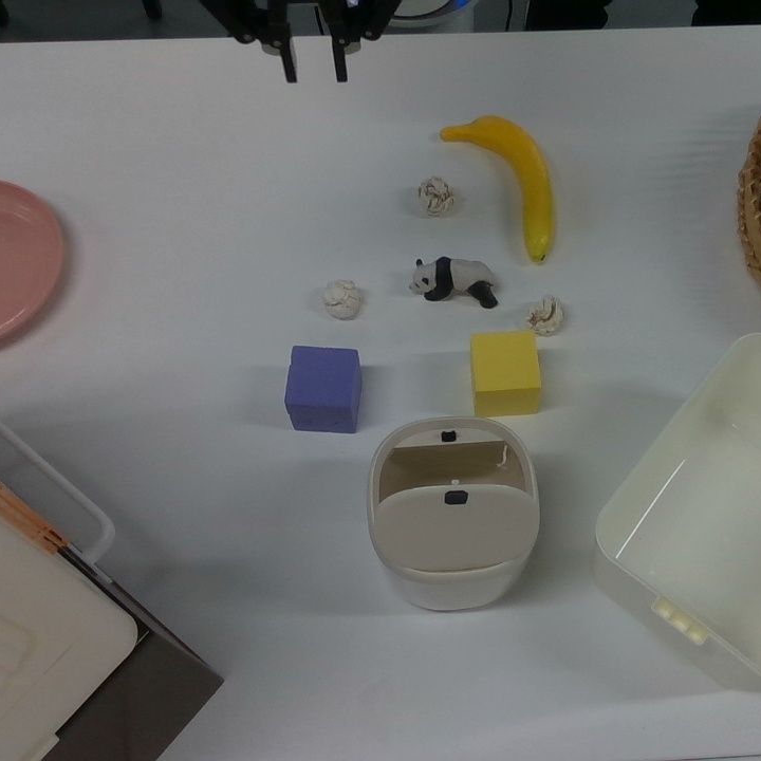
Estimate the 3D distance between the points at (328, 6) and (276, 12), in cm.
3.3
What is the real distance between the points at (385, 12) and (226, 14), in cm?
9.9
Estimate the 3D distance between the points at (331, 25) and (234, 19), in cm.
6.1
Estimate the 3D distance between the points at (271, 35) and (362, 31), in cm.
5.9
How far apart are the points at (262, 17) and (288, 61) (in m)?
0.035
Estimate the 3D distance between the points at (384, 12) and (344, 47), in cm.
4.2
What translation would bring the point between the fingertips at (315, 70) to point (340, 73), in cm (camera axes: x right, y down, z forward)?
2.0, 0.6, -1.1
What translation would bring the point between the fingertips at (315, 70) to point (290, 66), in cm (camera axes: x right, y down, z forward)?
-1.3, 0.4, -2.2
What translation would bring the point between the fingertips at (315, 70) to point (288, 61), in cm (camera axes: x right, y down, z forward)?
-1.4, 0.2, -2.4
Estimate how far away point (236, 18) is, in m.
0.596
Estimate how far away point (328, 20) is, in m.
0.597
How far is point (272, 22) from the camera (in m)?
0.595
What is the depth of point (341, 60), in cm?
64.1
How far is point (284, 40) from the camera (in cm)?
62.8
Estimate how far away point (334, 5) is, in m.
0.585
